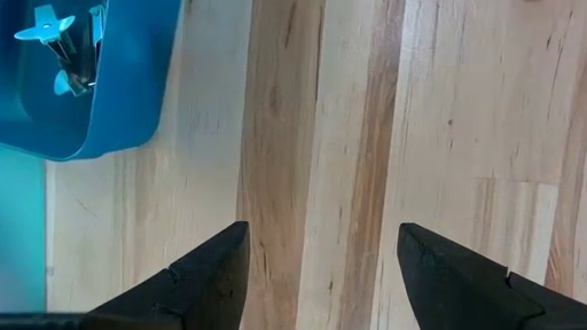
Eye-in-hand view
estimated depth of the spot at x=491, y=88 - 20.1 centimetres
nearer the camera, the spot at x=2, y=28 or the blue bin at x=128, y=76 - the blue bin at x=128, y=76
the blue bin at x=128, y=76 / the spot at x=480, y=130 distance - 19.2 centimetres
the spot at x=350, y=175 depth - 21.6 centimetres
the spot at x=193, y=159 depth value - 23.6 centimetres
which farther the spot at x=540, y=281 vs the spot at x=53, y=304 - the spot at x=53, y=304
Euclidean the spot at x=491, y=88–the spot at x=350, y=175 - 8.9 centimetres
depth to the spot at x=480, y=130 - 20.2 centimetres
